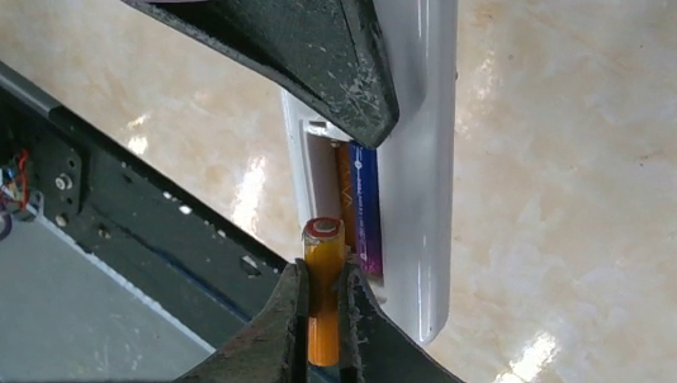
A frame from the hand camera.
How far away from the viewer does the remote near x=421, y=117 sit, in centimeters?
13.0 cm
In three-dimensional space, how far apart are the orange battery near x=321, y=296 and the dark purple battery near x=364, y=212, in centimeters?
2.8 cm
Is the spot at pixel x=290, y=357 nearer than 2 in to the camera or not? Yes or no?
no
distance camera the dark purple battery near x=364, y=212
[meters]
0.149 m
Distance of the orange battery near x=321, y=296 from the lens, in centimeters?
13.1 cm
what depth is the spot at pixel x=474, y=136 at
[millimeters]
283 mm
